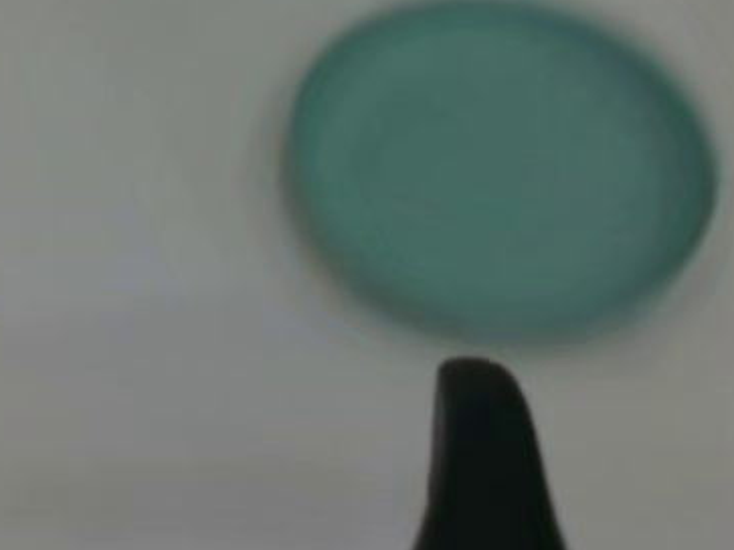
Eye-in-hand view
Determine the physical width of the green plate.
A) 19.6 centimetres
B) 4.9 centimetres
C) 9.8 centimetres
A

